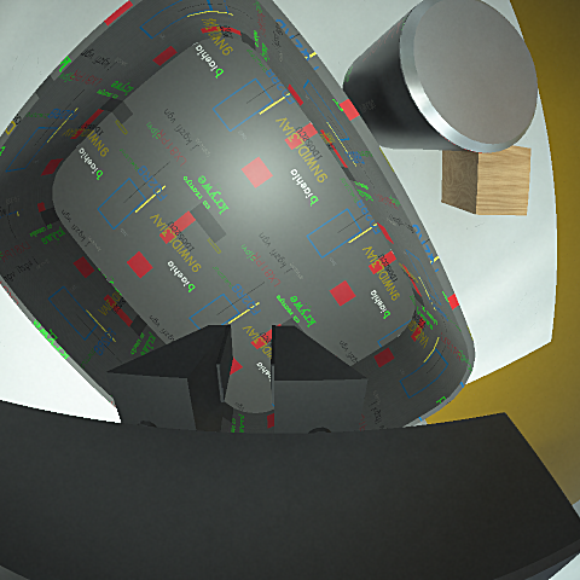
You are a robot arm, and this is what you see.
Q1. How far should the fingers shift up or down, in the wrist frame, to be in line with the can, in millimetres?
A1. Target offset 99 mm up.

Q2. How far should the fingers shift up or down, in the wrist frame, to be in line with the block, in millimetres?
A2. Target offset 60 mm up.

Q3. How far should the fingers shift up or down, in the wrist frame, to be in line with the bin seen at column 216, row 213, in millimetres?
A3. Target offset 29 mm up.

Q4. How far should the fingers shift up or down, in the wrist frame, to be in line with pixel column 302, row 28, in millimetres?
A4. Target offset 161 mm up.

Q5. How far should the fingers shift up or down, in the wrist frame, to be in line with pixel column 482, row 29, in millimetres?
A5. Target offset 128 mm up.

Q6. For alignment with the bin, what lateral step should the arm take, in millimetres?
A6. For the bin: 33 mm left.

